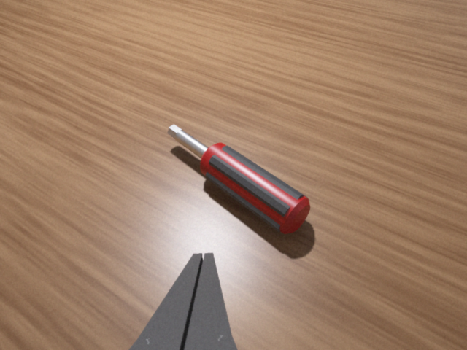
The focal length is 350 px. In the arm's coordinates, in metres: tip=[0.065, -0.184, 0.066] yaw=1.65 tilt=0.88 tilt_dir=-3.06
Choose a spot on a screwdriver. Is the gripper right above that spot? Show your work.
Screwdriver: at (248, 183)
Going straight down, the gripper lands at: (216, 335)
Error right in the image: about 0.021 m
Error up in the image: about 0.081 m
Image right, in the arm's axes = (cos(yaw), sin(yaw)) = (cos(1.65), sin(1.65)) = (-0.079, 0.997)
Image up, in the arm's axes = (-sin(yaw), cos(yaw)) = (-0.997, -0.079)
Move = error right * image right + error up * image up = 0.021 * (-0.079, 0.997) + 0.081 * (-0.997, -0.079) = (-0.082, 0.015) m
Target = tip + move = (0.065, -0.184) + (-0.082, 0.015) = (-0.017, -0.169) m
Length of the move = sqrt((-0.082)^2 + 0.015^2) = 0.083 m
Lined up (within 0.02 m)? 0.083 >= 0.02, so no
